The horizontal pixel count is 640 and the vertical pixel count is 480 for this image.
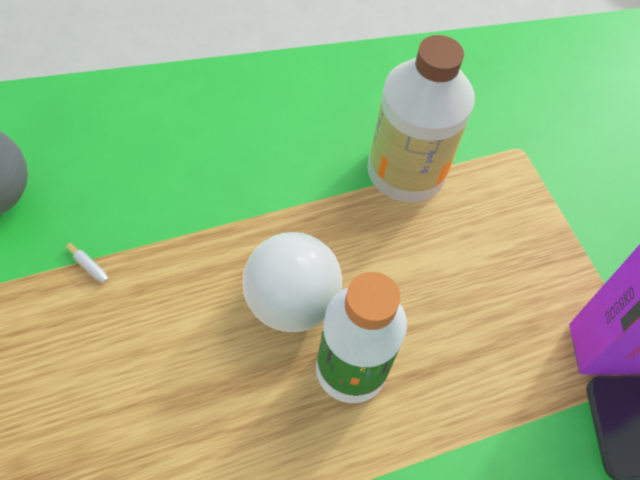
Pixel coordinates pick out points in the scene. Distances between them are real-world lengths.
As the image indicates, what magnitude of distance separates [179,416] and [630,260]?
297 mm

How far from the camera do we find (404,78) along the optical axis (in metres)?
0.502

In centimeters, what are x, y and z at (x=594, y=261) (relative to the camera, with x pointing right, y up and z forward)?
(20.8, -1.6, 56.5)

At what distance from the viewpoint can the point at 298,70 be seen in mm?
641

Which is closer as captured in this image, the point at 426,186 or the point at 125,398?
the point at 125,398

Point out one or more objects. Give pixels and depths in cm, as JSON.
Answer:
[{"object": "plug", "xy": [88, 264], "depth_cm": 52.3}]

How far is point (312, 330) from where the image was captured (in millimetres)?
519

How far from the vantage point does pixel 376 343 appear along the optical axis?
0.422 meters

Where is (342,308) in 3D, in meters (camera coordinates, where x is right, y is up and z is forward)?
(0.013, -0.039, 0.424)

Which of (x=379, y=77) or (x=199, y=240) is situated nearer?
(x=199, y=240)

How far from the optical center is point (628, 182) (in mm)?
605

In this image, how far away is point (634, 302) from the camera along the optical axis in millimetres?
440

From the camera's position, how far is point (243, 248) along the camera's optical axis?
548 mm

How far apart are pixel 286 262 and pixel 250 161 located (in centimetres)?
14.6

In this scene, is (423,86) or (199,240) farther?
(199,240)

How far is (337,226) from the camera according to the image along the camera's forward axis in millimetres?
564

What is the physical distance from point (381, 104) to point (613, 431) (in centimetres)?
27.0

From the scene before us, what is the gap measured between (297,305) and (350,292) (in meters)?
0.068
